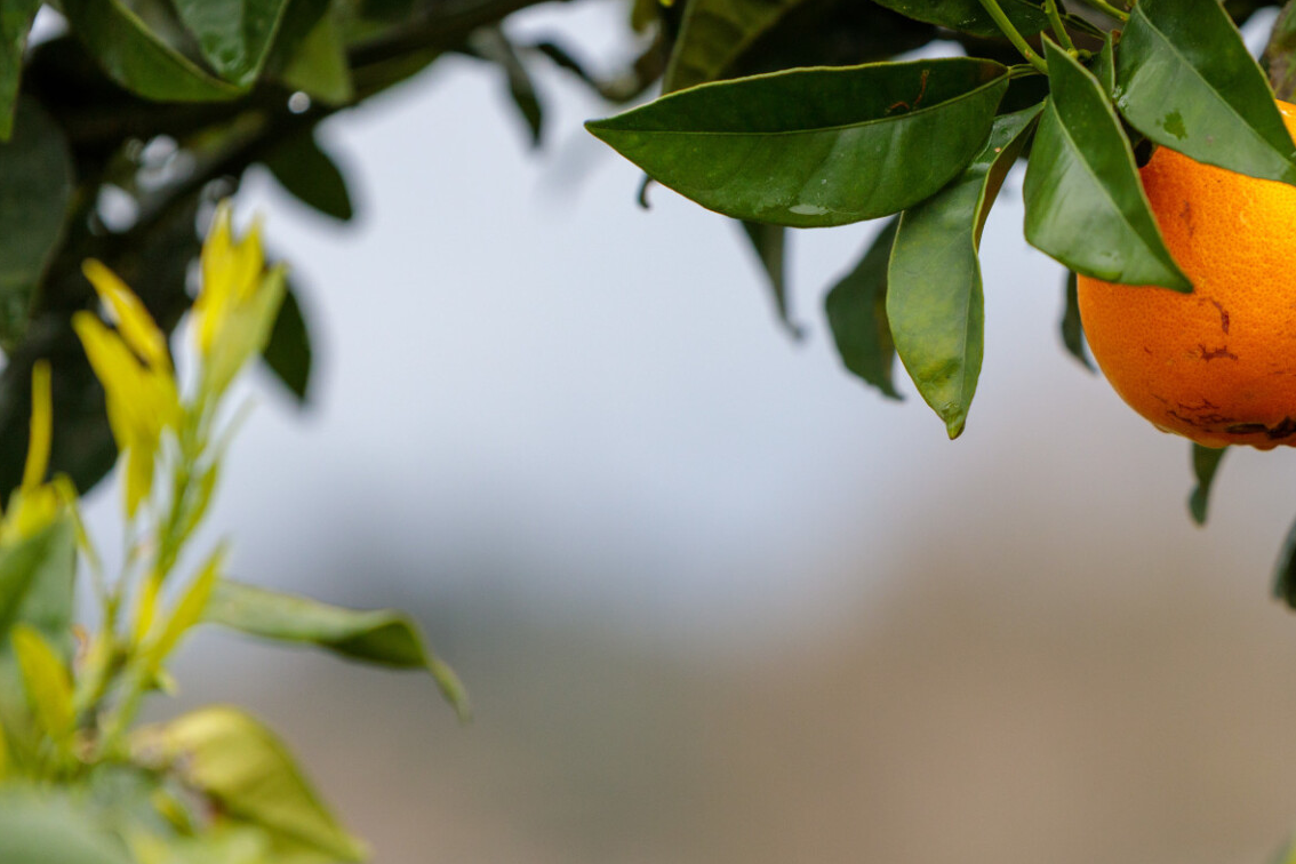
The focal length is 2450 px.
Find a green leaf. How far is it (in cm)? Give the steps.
Location: (815, 138)
Endpoints: (596, 134), (994, 112)
Span in pixels = sqrt((994 - 596)**2 + (134 - 112)**2) = 399 px
Physical span ~ 8.5 cm
Depth = focal length * physical span / span in pixels = 2450 * 8.5 / 399 = 52.2 cm
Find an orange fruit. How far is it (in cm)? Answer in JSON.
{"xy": [1264, 296], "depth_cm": 51.9}
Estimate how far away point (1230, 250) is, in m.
0.520
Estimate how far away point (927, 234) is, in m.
0.520
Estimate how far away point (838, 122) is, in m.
0.522
